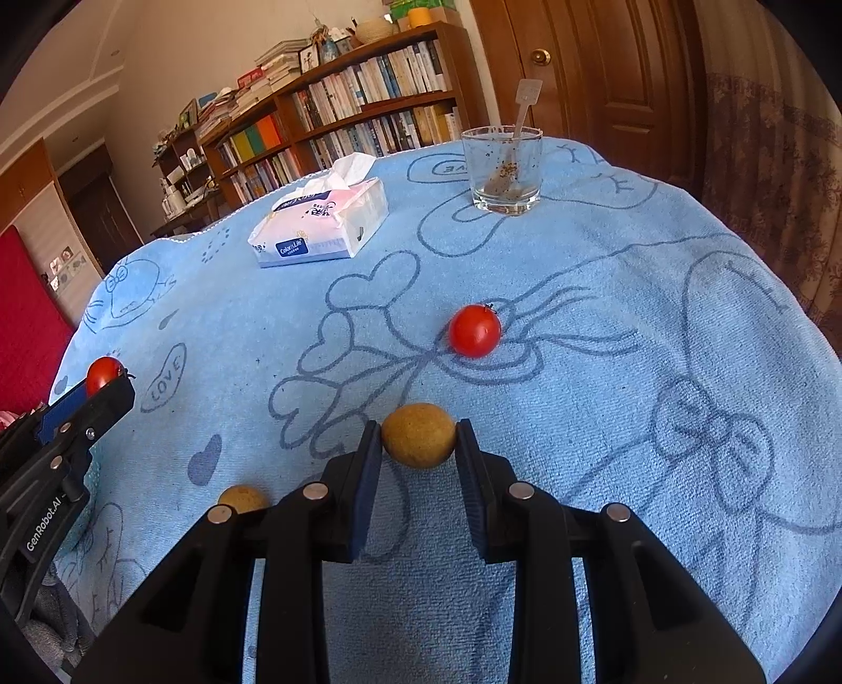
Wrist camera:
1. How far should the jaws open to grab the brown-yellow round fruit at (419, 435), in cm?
Roughly 2.7cm.
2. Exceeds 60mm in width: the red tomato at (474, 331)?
No
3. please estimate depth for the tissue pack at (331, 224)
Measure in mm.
That's 253mm.
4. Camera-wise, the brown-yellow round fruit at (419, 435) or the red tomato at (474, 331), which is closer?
The brown-yellow round fruit is closer to the camera.
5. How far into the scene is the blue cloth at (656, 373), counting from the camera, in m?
That's 0.131m.
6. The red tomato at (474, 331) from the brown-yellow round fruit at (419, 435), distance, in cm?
Best guess: 7.0cm.
